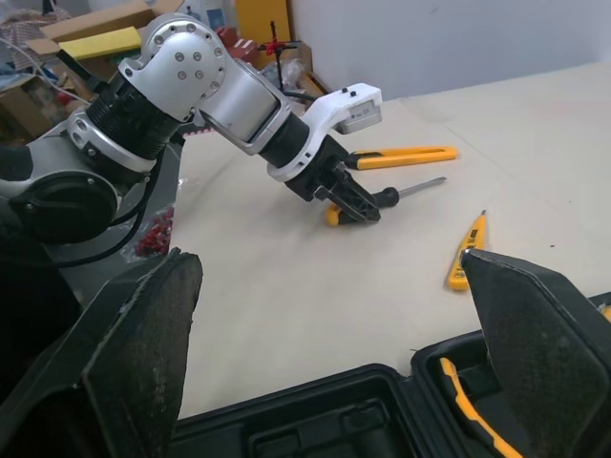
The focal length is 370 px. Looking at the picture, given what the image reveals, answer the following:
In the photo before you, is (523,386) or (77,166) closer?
(523,386)

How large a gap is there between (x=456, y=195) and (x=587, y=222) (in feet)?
0.369

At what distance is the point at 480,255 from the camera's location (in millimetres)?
93

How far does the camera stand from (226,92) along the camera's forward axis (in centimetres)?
28.0

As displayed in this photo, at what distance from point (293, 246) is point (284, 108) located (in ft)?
0.394

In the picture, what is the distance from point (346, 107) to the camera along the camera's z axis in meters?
0.319

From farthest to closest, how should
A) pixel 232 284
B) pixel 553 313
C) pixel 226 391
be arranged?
pixel 232 284
pixel 226 391
pixel 553 313

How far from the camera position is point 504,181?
0.390 metres

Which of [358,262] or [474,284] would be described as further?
[358,262]

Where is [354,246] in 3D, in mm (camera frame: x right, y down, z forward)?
(42, 14, 331)

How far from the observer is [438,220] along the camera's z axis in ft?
1.140

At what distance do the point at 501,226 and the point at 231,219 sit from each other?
25.9 centimetres

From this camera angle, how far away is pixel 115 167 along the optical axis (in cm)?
28.0

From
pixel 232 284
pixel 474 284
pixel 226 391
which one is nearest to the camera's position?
pixel 474 284

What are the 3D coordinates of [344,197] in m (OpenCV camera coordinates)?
(0.033, -0.029, 0.338)

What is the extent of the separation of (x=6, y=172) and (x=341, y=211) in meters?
0.259

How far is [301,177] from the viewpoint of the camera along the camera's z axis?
12.95 inches

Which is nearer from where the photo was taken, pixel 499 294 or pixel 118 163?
pixel 499 294

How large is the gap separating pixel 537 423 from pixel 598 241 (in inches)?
12.03

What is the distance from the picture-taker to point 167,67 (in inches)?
9.88

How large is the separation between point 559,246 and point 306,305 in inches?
8.38

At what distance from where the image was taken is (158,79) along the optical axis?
0.254 meters

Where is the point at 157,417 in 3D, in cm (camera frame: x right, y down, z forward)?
(-2.7, 3.4, 6.7)
